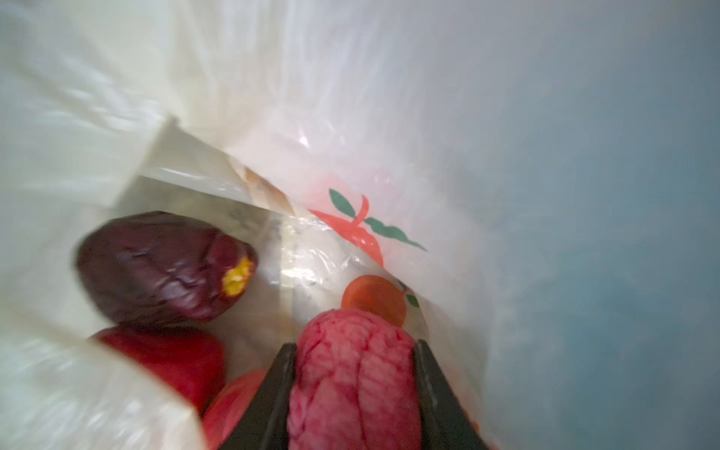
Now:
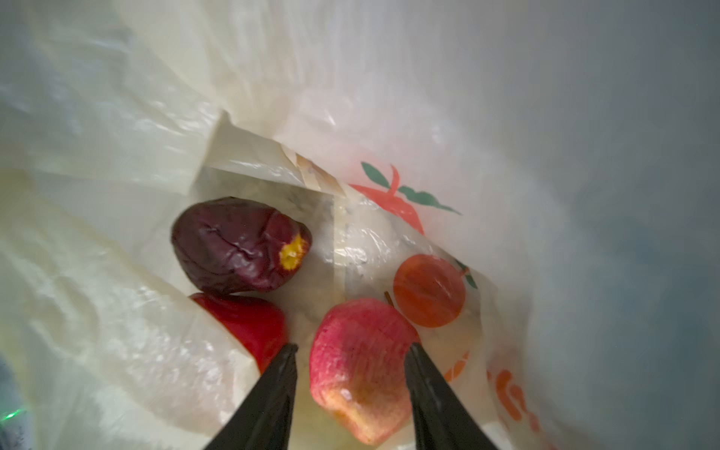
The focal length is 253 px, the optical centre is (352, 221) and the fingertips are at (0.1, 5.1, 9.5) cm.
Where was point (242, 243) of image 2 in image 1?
[179, 270]
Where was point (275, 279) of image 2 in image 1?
[216, 308]
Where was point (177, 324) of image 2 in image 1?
[88, 383]
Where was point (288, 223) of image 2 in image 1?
[234, 246]
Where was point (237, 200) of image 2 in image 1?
[170, 217]
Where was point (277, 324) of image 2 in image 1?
[215, 356]
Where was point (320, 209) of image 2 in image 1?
[266, 227]
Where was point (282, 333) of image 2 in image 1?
[221, 366]
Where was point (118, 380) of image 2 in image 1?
out of view
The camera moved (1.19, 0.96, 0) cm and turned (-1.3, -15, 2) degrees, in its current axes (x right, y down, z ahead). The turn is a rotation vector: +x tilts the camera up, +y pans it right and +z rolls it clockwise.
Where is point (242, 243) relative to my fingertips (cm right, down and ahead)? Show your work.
Same point in image 1: (179, 270)
Lens distortion: small
Corrected for the turn = (179, 270) rotated by (1.3, 15, -2) degrees = (265, 263)
Disparity in x = 265 - 242 = 23 px
Pixels from centre = 265 - 352 = -87 px
Depth = (focal length * move right - pixels from centre * move ahead) / disparity = (253 * 1.19 - (-87) * 0) / 23 = (301.07 - 0) / 23 = 301.07 / 23 = 13.1 cm
Right of the camera = (x - centre x) * depth / focal length = (242 - 352) * 13.1 / 253 = -5.7 cm
Down from the camera = (y - centre y) * depth / focal length = (243 - 221) * 13.1 / 253 = 1.1 cm
From the fingertips = (right, down, depth) - fingertips = (-5.7, 1.1, 13.1) - (0.1, 5.1, 9.5) = (-5.8, -4.0, 3.6) cm
Would the fingertips close on that exact spot? no
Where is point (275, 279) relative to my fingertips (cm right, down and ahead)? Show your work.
Same point in image 1: (216, 308)
Lens distortion: small
Corrected for the turn = (216, 308) rotated by (1.3, 15, -2) degrees = (296, 297)
Disparity in x = 296 - 275 = 21 px
Pixels from centre = 296 - 352 = -56 px
Depth = (focal length * move right - pixels from centre * move ahead) / disparity = (253 * 1.19 - (-56) * 0) / 21 = (301.07 - 0) / 21 = 301.07 / 21 = 14.3 cm
Right of the camera: about -4.4 cm
Down from the camera: about 3.1 cm
From the fingertips = (right, down, depth) - fingertips = (-4.4, 3.1, 14.3) - (0.1, 5.1, 9.5) = (-4.5, -2.0, 4.8) cm
Would the fingertips close on that exact spot? no
